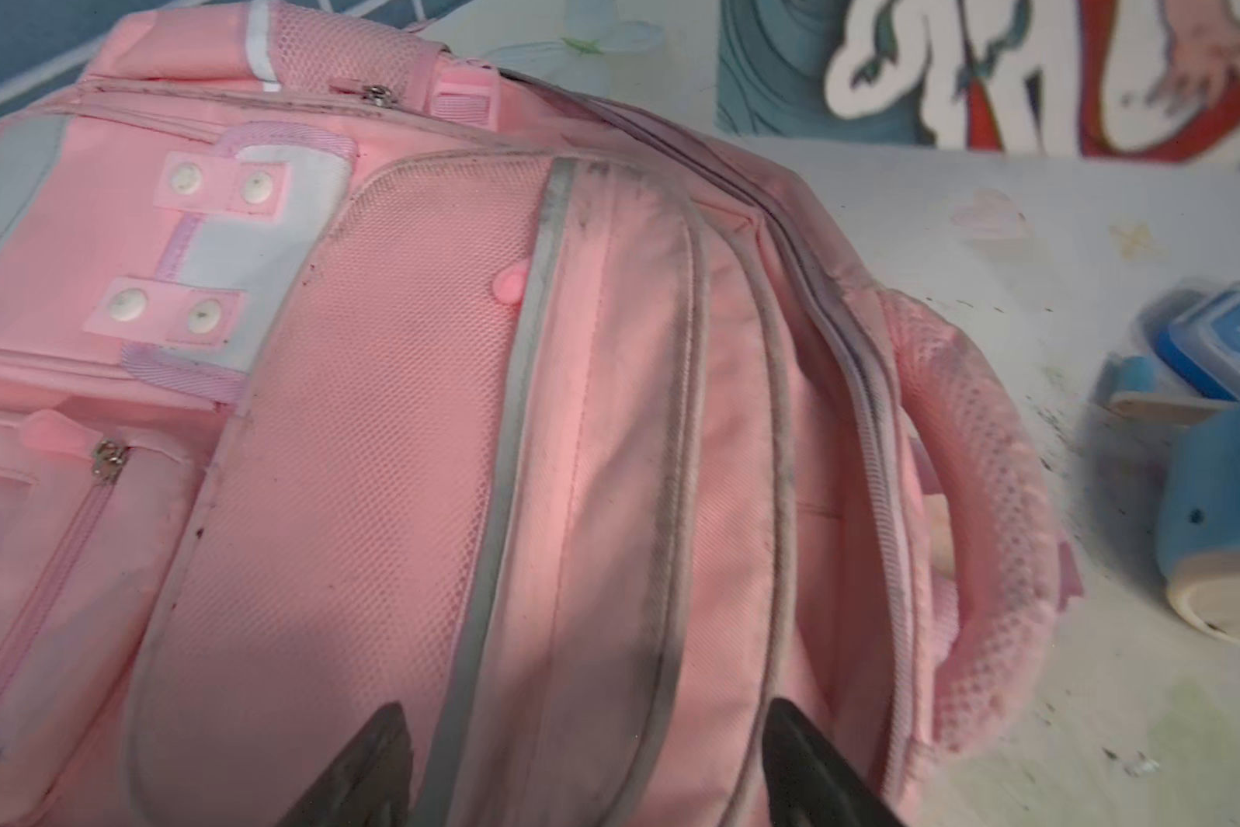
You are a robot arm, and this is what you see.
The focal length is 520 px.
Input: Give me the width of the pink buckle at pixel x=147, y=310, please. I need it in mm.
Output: 25
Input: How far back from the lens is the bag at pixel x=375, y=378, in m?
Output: 0.167
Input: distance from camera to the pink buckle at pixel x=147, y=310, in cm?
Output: 20.4
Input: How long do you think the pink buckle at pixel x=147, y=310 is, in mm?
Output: 57
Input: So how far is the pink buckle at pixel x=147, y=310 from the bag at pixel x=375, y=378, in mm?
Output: 113
